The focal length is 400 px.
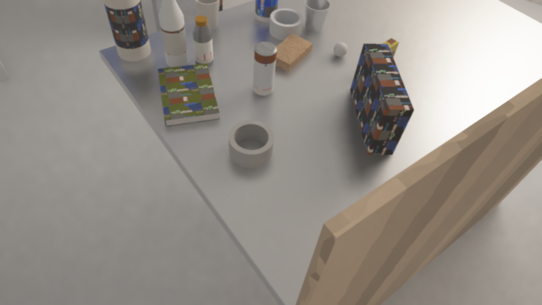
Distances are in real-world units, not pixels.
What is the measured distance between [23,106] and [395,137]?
6.180 ft

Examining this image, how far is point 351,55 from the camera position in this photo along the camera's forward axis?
115.9 centimetres

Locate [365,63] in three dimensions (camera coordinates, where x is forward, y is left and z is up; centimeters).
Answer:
(94.0, -22.2, 20.9)

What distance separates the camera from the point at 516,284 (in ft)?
5.152

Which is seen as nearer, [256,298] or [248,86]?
[248,86]

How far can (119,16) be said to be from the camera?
974 millimetres

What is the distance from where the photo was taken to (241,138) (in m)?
0.922

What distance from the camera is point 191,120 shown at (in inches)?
37.31

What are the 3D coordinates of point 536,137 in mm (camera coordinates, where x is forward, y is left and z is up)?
(906, -605, 35)

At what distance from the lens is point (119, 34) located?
1016 mm

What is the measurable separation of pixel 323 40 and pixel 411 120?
1.237 feet

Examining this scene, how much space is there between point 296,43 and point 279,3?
0.259 metres

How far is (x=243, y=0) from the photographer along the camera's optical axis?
2.743 meters

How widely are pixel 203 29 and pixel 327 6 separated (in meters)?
0.415

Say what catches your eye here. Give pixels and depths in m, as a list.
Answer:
- can (264, 68): 0.952 m
- box (292, 51): 1.109 m
- book (187, 95): 0.979 m
- ball (340, 49): 1.123 m

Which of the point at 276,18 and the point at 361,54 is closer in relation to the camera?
the point at 361,54

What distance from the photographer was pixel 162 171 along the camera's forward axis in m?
1.797
